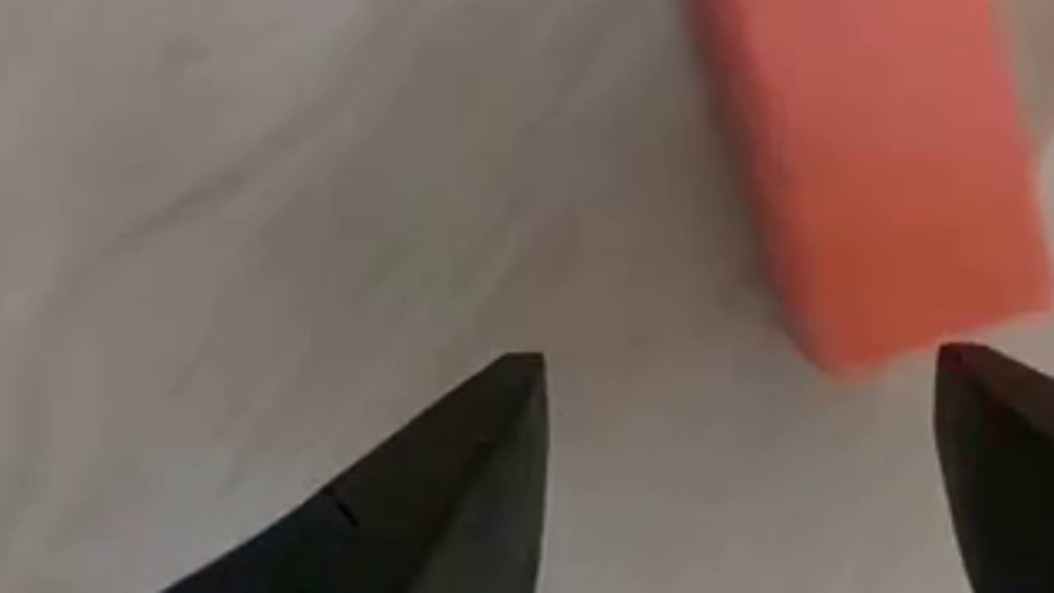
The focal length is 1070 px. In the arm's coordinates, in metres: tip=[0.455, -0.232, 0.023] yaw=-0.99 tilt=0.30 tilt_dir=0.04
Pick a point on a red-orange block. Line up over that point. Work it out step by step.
Red-orange block: pixel (858, 70)
Going straight down, the gripper lands at: (684, 341)
Offset right in the picture ≈ 0.015 m
Offset up in the picture ≈ 0.032 m
Picture right, in the arm's axes = (cos(yaw), sin(yaw)) = (cos(-0.99), sin(-0.99)) = (0.549, -0.836)
Picture up, in the arm's axes = (-sin(yaw), cos(yaw)) = (0.836, 0.549)
Move = offset right · picture right + offset up · picture up = 0.015 · (0.549, -0.836) + 0.032 · (0.836, 0.549) = (0.035, 0.005) m
Goal = tip + move = (0.455, -0.232) + (0.035, 0.005) = (0.490, -0.227) m
Length of the move = √(0.035² + 0.005²) = 0.035 m
Lined up to begin with (within 0.02 m)? 0.035 ≥ 0.02, so no
